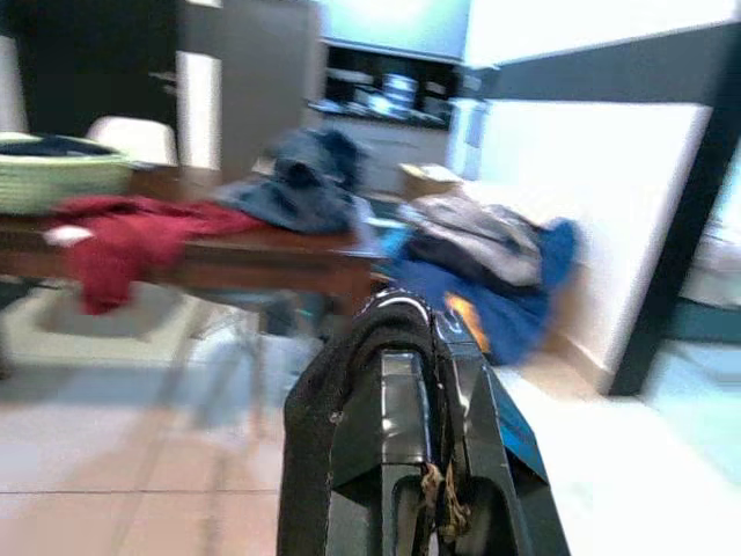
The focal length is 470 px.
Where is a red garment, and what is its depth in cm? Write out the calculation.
Position in the image: (142, 232)
Opposite edges: (68, 264), (214, 203)
Apparent span = √((214 - 68)² + (264 - 203)²) = 158 px
True span ≈ 23.9 cm
Distance from the camera = focal length · true span / apparent span = 470 · 23.9 / 158 = 71.1 cm
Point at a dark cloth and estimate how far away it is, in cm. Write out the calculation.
Position in the image: (305, 197)
Opposite edges: (281, 226), (295, 130)
Apparent span = √((295 - 281)² + (226 - 130)²) = 97 px
True span ≈ 16.4 cm
Distance from the camera = focal length · true span / apparent span = 470 · 16.4 / 97 = 79.5 cm
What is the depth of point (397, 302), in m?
0.092
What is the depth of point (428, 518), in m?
0.064
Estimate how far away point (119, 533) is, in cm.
88.9
